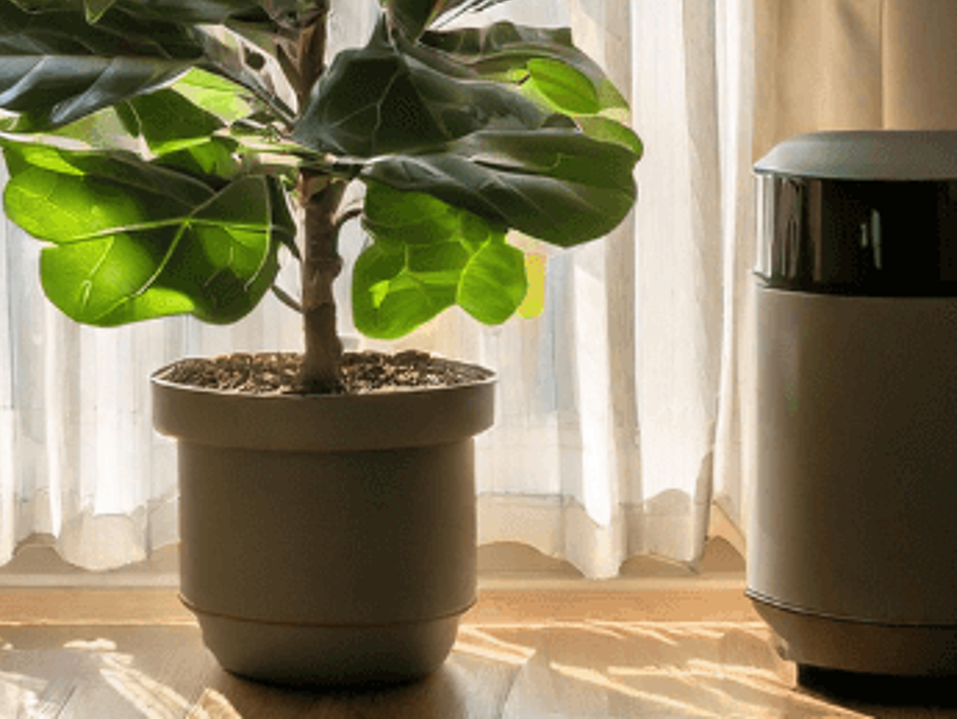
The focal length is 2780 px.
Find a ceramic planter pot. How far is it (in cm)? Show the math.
Pixel: (328, 528)
Edge pixels: (153, 426), (475, 578)
Apparent span = sqrt((475 - 153)**2 + (578 - 426)**2) = 356 px
True span ~ 32.8 cm
Depth = focal length * true span / apparent span = 2780 * 32.8 / 356 = 256.1 cm
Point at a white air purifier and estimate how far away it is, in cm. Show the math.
Pixel: (908, 403)
Edge pixels: (902, 131), (908, 675)
Apparent span = sqrt((908 - 902)**2 + (675 - 131)**2) = 544 px
True span ~ 48.5 cm
Depth = focal length * true span / apparent span = 2780 * 48.5 / 544 = 247.8 cm
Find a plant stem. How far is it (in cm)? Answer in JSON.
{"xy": [317, 223], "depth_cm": 260.2}
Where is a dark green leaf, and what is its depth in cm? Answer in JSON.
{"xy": [29, 59], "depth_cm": 244.5}
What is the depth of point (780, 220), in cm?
255.5
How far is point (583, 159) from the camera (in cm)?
249.2
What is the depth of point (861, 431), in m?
2.477
